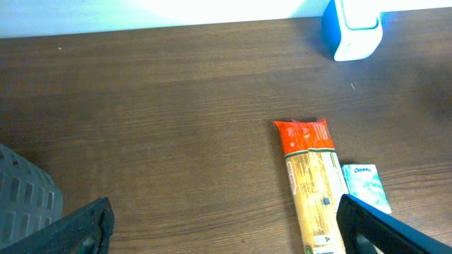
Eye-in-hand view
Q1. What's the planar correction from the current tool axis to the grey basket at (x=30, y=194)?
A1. Move 0.223 meters left and 0.109 meters down.

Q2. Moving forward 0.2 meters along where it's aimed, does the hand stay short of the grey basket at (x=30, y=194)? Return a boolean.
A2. False

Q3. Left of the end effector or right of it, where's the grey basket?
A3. Left, that's it.

